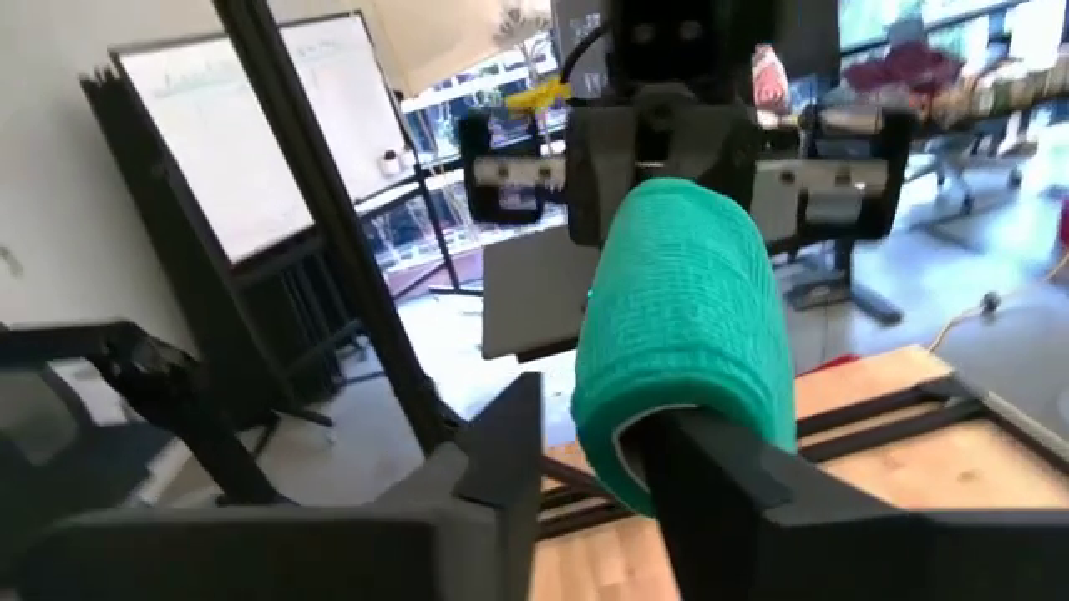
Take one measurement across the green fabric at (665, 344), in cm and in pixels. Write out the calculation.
True size ≈ 4.1 cm
Edges: (577, 358), (785, 326)
Apparent size = √((785 - 577)² + (358 - 326)²) = 210 px
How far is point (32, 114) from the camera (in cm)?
223.9
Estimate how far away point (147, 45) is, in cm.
210.6
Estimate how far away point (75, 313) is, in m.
2.213
